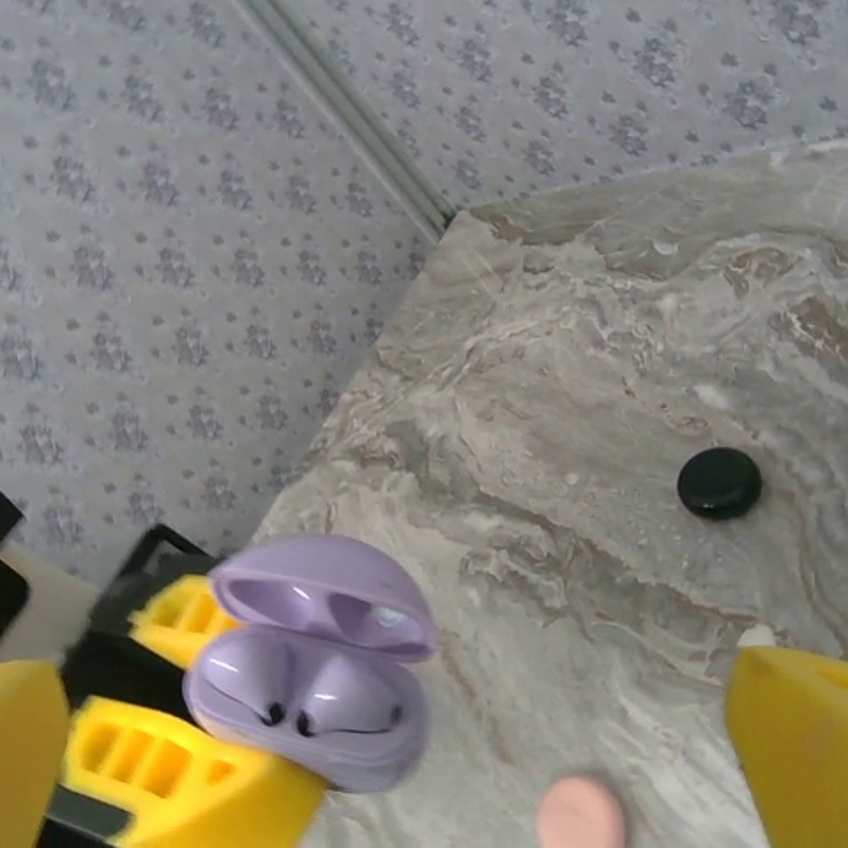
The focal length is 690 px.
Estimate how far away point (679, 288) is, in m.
0.564
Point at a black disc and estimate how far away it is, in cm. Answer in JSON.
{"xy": [719, 481], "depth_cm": 42.3}
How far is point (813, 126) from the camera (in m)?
0.571
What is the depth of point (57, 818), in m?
0.142
